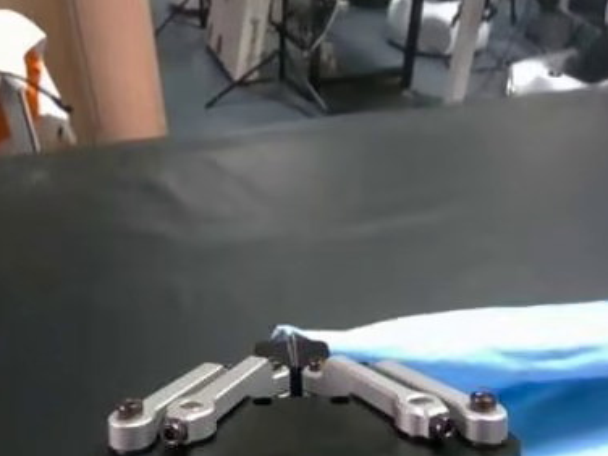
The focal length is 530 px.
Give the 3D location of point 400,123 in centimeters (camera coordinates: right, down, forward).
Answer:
(10.9, -11.9, 61.5)

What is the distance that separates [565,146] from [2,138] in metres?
1.017

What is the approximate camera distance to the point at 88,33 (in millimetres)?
1653

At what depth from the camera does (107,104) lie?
69.29 inches

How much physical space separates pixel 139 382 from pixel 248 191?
0.220 meters

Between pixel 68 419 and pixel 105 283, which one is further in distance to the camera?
pixel 105 283

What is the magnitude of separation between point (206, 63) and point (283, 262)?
8.573 ft

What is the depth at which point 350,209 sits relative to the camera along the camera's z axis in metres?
0.486

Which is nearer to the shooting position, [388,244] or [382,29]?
[388,244]

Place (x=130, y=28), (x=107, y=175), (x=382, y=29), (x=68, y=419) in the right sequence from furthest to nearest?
(x=382, y=29) → (x=130, y=28) → (x=107, y=175) → (x=68, y=419)

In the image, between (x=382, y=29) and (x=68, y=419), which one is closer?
(x=68, y=419)

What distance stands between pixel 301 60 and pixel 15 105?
5.216ft

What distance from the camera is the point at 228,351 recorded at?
14.11 inches

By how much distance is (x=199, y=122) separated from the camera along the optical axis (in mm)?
2300

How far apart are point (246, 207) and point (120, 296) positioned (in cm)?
14.3

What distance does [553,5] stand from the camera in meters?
3.062

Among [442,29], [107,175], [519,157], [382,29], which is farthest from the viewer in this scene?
[382,29]

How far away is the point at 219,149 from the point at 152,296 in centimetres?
21.4

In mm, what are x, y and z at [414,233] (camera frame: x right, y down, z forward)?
(94, 5, 463)

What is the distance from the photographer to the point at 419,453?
0.153 m

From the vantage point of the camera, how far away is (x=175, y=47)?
3.012m

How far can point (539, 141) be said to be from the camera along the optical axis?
596 millimetres

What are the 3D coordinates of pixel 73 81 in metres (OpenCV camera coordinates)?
(-0.799, -0.506, 1.779)
